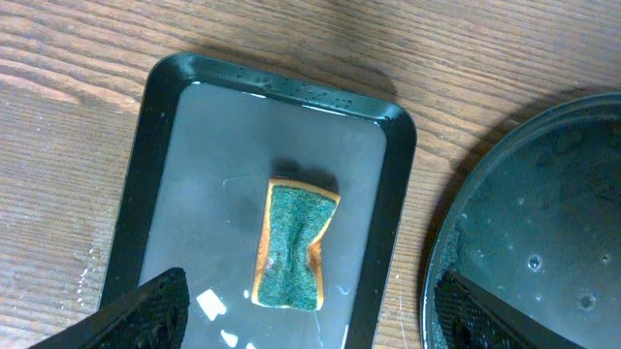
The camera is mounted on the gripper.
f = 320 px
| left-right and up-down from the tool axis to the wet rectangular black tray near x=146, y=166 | left by 11.8 cm; down by 2.1 cm |
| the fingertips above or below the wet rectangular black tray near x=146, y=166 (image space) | below |
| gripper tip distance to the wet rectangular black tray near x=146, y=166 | 17.9 cm |
